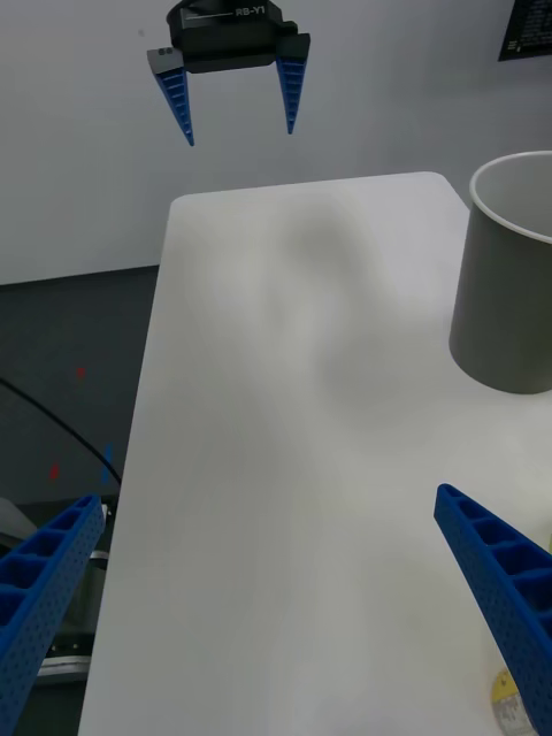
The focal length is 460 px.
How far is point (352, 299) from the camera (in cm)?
72.5
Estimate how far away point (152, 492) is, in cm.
50.8
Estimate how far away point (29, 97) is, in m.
1.538
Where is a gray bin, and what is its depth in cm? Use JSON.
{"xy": [506, 276], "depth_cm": 46.4}
